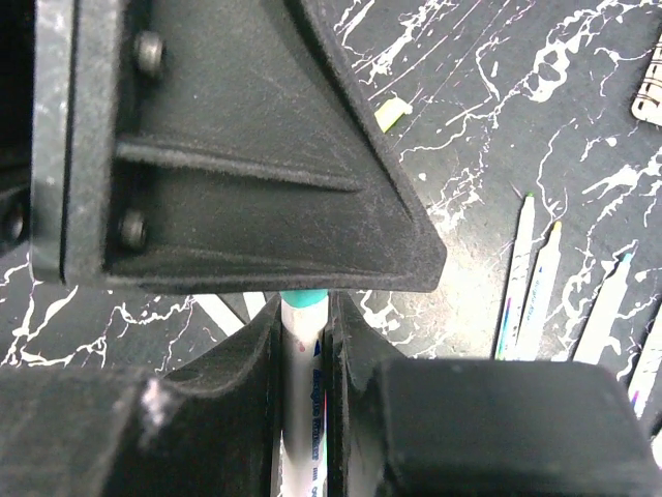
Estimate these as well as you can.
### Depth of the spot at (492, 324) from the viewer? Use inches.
10.6 inches

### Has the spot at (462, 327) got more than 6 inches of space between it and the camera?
yes

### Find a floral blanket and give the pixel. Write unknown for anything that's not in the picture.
unknown

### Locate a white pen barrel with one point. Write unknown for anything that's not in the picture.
(302, 374)

